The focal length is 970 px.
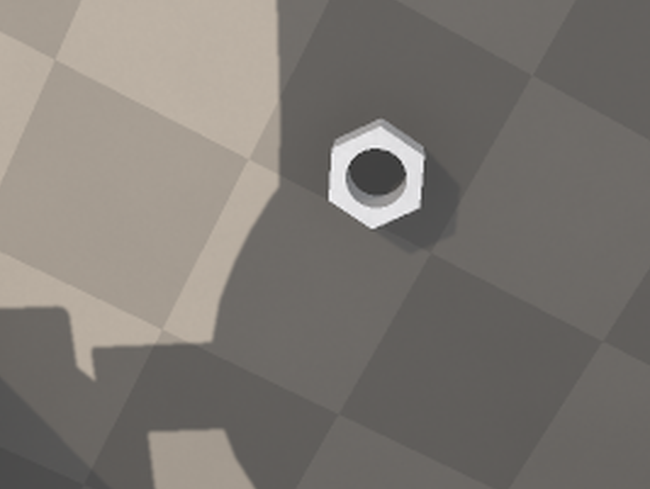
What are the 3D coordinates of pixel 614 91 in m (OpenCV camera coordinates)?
(0.042, -0.022, 0.135)

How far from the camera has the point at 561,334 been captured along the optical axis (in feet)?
0.482

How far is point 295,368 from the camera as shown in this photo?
15.2 centimetres

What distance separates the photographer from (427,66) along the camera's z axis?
137mm

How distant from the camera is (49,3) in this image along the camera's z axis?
0.139m

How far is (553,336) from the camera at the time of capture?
0.147 metres

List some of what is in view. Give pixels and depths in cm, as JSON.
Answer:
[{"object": "nut", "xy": [376, 203], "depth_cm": 13.9}]

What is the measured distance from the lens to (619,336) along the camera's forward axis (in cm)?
14.6

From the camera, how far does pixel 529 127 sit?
138 mm

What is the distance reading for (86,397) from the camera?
0.514 ft
